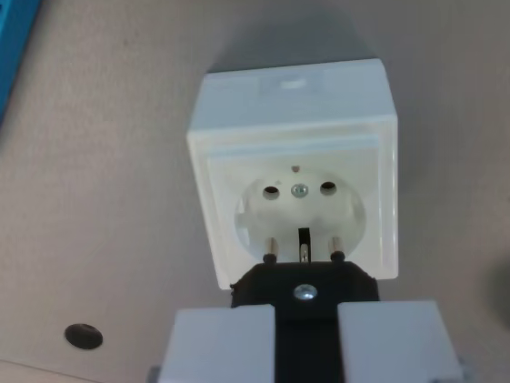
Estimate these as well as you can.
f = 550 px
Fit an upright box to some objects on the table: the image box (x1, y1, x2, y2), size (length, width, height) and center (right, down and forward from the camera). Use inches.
white power socket: [187, 59, 398, 289], [2.3, 2.2, 2.0], [0.6, -0.3, 7.3] in

